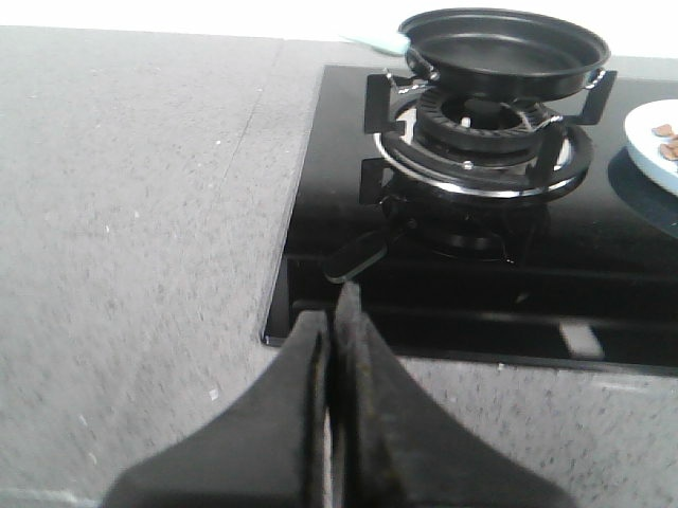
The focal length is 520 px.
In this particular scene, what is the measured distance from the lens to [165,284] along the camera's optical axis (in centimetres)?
31.6

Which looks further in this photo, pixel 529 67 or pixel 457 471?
pixel 529 67

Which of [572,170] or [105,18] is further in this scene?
[105,18]

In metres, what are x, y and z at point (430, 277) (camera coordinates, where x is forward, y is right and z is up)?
(0.323, 0.056, -0.029)

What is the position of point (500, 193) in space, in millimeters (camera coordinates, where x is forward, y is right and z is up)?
(390, 120, 28)

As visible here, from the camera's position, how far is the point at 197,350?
0.909ft

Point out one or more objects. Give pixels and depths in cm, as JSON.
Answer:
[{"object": "plate", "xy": [647, 149], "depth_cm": 41.6}]

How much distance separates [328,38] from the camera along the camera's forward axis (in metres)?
0.69

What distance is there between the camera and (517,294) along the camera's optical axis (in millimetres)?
313

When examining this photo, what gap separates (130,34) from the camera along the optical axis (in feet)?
2.24

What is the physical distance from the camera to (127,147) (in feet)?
1.47

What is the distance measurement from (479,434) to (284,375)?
7.18 inches

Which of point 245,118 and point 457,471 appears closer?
point 457,471

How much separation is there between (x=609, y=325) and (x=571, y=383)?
50 mm

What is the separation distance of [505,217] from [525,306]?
0.09 metres

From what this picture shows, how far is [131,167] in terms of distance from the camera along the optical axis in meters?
0.42

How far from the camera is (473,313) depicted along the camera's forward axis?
299 mm

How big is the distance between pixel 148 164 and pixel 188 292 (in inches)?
6.32
